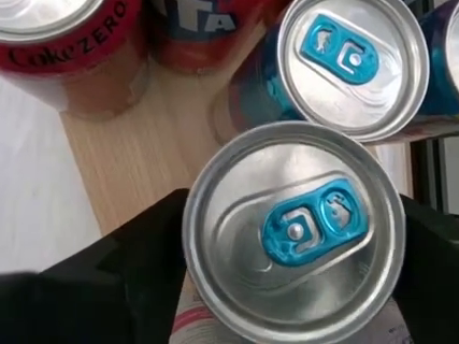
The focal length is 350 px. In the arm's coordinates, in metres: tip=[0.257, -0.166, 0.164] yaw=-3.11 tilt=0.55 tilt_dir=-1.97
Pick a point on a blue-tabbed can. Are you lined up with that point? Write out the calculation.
Blue-tabbed can: at (292, 230)
Where the gripper would land: (280, 211)
Offset right in the picture ≈ -0.006 m (as if seen from straight overhead; perspective puts the point's pixel right of the landing spot)
Offset up in the picture ≈ -0.004 m
Picture right, in the arm's axes = (cos(yaw), sin(yaw)) = (cos(-3.11), sin(-3.11)) = (-1.000, -0.032)
Picture up, in the arm's axes = (-sin(yaw), cos(yaw)) = (0.032, -1.000)
Move = offset right × picture right + offset up × picture up = -0.006 × (-1.000, -0.032) + (-0.004) × (0.032, -1.000) = (0.006, 0.004) m
New position = tip + move = (0.257, -0.166) + (0.006, 0.004) = (0.263, -0.162) m
Distance to move = √(0.006² + 0.004²) = 0.007 m
Lined up (within 0.02 m)? 0.007 < 0.02, so yes
